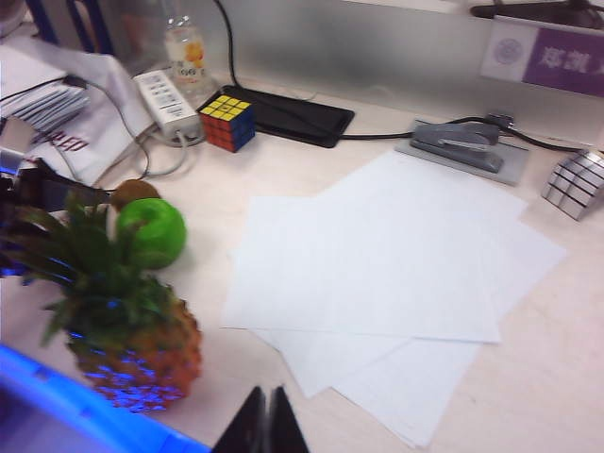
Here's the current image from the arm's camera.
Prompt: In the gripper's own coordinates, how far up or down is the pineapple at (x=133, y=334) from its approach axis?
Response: Down 164 mm.

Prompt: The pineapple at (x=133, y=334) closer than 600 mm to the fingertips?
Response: Yes.

